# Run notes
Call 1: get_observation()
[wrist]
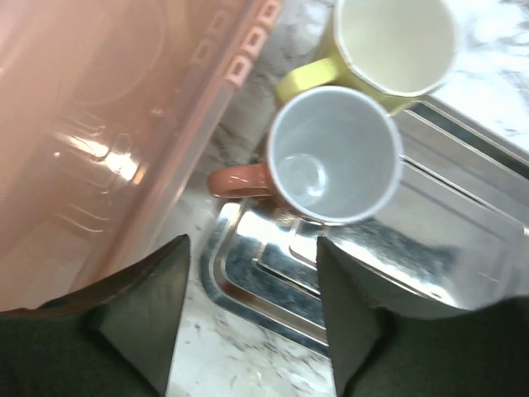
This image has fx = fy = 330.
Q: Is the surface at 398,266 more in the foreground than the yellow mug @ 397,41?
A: No
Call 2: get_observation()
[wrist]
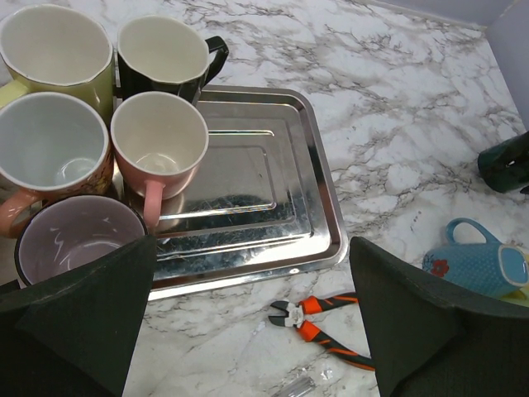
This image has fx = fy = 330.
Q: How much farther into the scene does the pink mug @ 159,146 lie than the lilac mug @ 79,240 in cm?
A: 5.6 centimetres
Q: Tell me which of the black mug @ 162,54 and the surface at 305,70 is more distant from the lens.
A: The surface at 305,70
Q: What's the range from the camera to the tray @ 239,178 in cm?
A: 41.1 centimetres
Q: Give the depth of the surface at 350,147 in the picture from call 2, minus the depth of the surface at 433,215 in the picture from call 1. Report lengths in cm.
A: 18.7 centimetres
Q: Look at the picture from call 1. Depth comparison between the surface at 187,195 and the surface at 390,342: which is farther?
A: The surface at 187,195
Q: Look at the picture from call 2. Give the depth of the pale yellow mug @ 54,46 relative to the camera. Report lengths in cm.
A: 26.7 centimetres
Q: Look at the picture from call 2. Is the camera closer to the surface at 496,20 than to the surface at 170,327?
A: No
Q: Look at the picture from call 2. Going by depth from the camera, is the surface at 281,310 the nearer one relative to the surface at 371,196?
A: Yes
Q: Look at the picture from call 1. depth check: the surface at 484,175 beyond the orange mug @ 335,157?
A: Yes
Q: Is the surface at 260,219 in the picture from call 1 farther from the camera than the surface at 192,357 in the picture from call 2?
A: No
